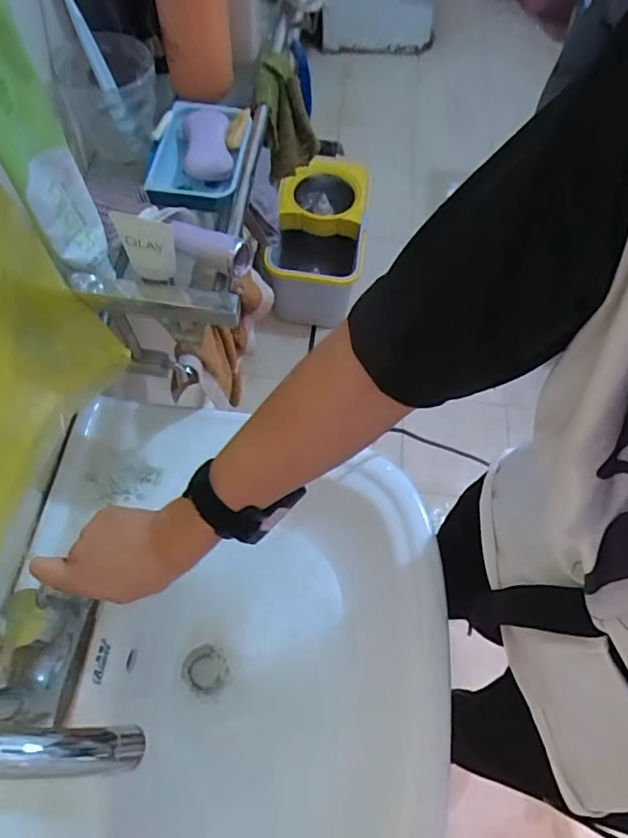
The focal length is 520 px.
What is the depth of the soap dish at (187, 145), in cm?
49.7
